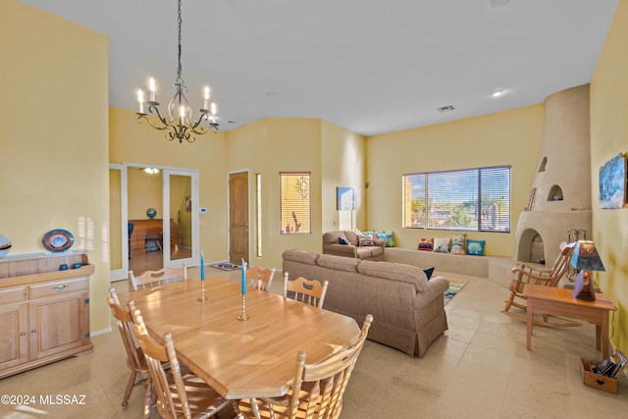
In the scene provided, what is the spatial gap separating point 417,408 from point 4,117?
14.8 ft

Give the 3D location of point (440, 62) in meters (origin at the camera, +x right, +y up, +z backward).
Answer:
(1.79, 2.09, -4.05)

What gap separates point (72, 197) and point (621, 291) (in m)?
5.71

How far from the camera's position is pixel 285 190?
6.52 meters

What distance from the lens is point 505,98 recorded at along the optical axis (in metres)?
5.39

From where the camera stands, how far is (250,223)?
680 cm

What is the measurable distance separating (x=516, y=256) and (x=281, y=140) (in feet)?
17.5

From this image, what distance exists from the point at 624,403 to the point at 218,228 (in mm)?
7144

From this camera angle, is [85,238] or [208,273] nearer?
[85,238]

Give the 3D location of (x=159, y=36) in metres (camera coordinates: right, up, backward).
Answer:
(-1.83, 2.05, -3.39)

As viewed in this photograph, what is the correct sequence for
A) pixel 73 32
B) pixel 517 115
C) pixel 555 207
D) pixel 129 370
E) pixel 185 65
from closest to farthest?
pixel 129 370
pixel 73 32
pixel 185 65
pixel 555 207
pixel 517 115

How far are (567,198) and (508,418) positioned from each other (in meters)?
4.34

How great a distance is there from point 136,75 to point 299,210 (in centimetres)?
386

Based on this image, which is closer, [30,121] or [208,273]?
[30,121]

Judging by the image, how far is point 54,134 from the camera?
3.04 metres

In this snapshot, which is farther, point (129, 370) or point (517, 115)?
point (517, 115)

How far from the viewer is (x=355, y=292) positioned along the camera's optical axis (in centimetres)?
320

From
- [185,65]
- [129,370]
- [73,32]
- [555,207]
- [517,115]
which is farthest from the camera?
[517,115]

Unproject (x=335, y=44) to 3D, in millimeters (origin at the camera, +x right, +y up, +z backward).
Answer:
(267, 2085, -3613)

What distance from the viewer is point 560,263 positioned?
3562 mm

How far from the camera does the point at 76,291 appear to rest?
289cm

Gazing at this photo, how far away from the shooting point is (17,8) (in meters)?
2.83

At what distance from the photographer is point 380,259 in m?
6.90
